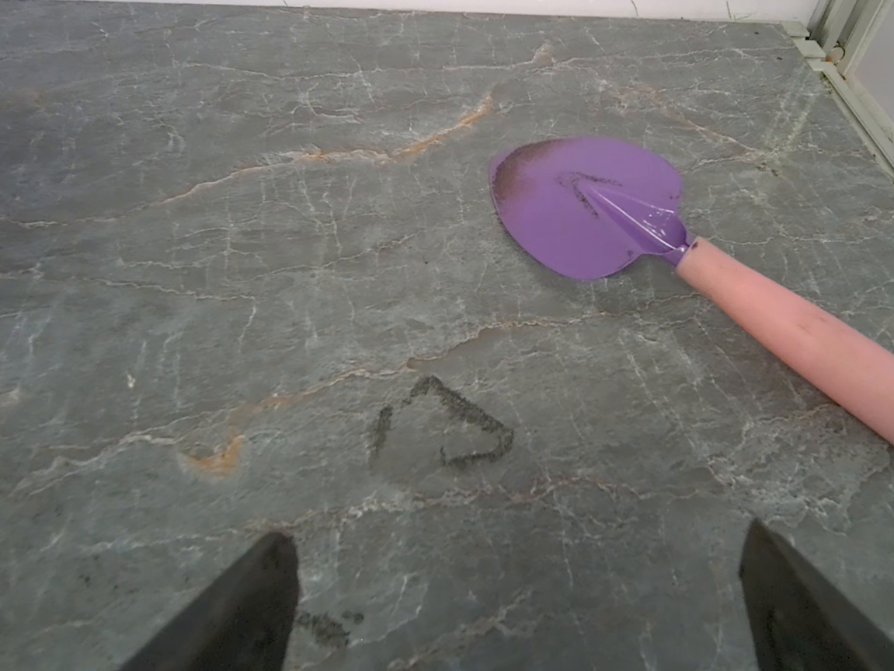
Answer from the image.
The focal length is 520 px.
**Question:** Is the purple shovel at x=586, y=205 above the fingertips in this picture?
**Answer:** Yes

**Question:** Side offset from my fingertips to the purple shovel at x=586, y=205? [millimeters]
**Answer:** Right by 31 mm

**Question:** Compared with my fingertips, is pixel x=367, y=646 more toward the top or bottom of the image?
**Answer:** Bottom

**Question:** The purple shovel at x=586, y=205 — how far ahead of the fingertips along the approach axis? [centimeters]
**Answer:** 14.7 cm

